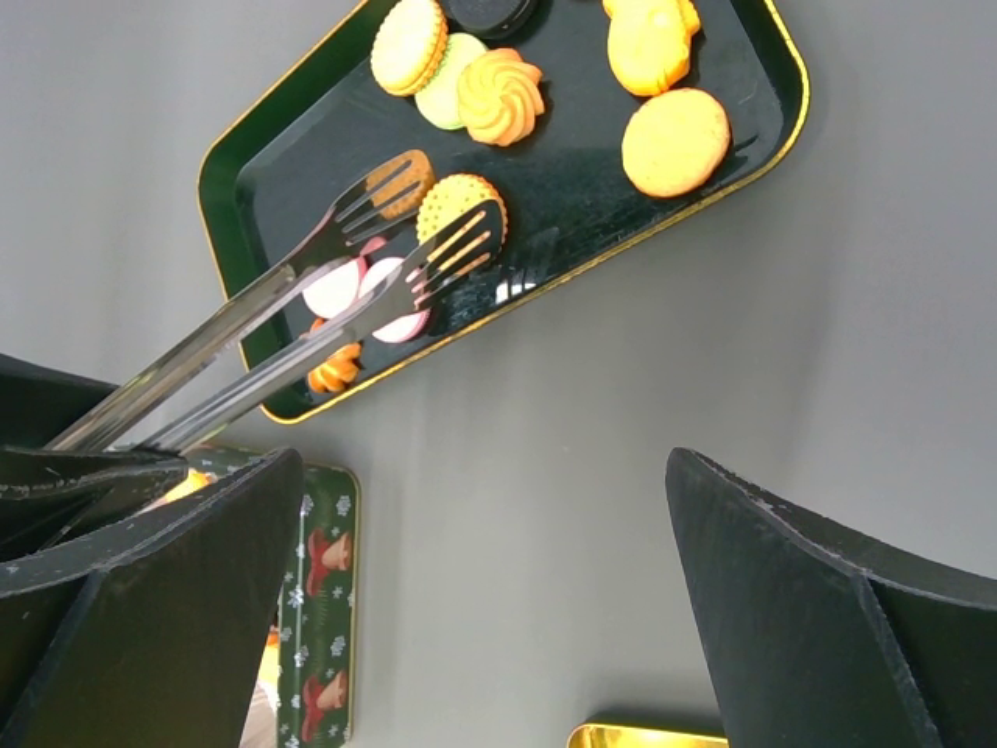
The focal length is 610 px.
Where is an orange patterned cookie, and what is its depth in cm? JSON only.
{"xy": [500, 102], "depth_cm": 27.5}
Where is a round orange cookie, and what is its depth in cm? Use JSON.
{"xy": [676, 139], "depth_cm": 24.6}
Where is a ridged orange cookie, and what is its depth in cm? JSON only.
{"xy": [410, 42], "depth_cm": 30.1}
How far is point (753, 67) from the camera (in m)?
0.240
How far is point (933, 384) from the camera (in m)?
0.216
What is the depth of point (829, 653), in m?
0.078
